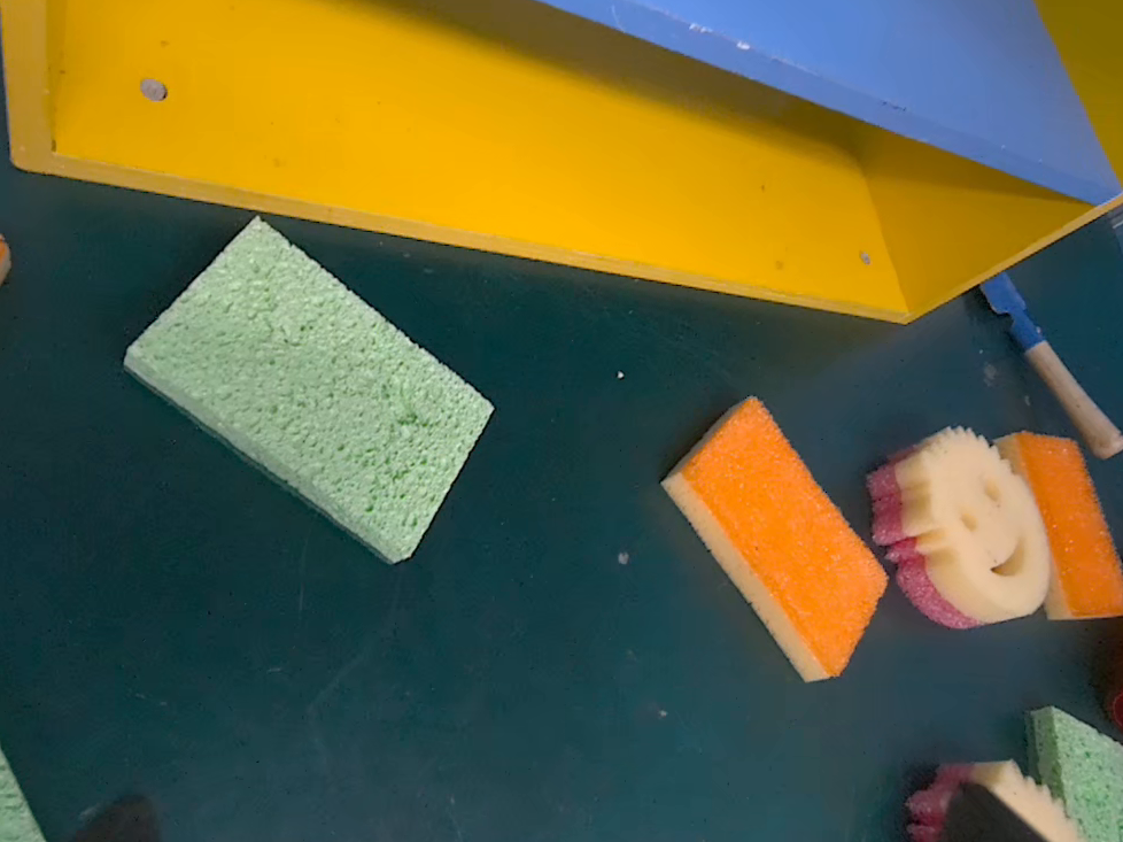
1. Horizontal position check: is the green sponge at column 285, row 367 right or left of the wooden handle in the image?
left
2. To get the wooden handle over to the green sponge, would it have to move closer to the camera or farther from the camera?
closer
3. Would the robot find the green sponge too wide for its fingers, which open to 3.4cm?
Yes
